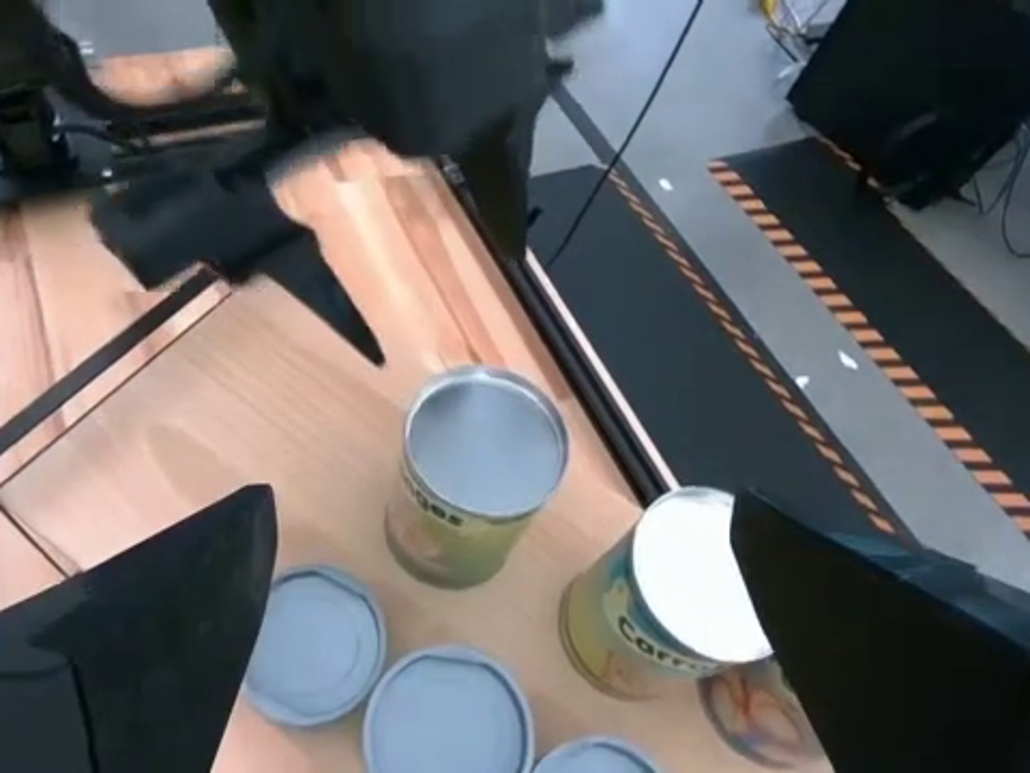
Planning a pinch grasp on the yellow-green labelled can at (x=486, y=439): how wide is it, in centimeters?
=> roughly 6.0cm
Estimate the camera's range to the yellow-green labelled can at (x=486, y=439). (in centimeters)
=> roughly 28.3cm
